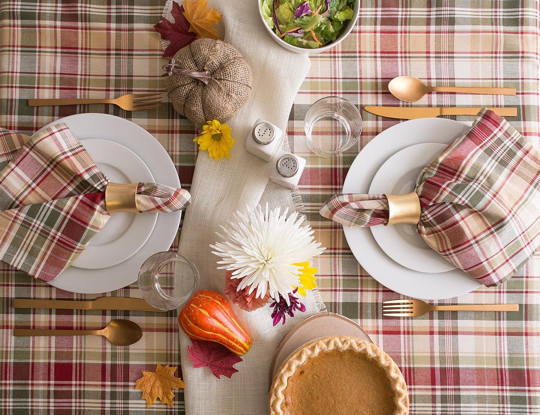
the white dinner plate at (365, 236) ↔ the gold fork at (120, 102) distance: 430 mm
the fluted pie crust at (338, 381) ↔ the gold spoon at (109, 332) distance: 356 mm
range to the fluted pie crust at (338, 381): 792 mm
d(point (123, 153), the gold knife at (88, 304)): 240 mm
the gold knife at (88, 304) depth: 859 mm
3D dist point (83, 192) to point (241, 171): 233 mm
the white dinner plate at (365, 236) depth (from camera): 839 mm
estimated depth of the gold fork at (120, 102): 865 mm
